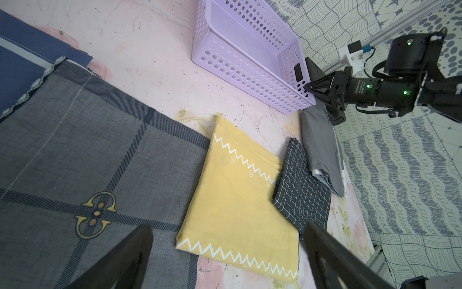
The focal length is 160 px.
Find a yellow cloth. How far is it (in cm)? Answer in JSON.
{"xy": [236, 230], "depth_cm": 24.3}
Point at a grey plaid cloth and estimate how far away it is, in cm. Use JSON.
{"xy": [302, 195], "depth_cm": 38.9}
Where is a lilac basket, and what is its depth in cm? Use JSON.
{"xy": [257, 34], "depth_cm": 49.1}
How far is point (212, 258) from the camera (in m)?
0.206
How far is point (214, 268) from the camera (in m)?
0.222
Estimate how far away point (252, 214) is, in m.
0.274
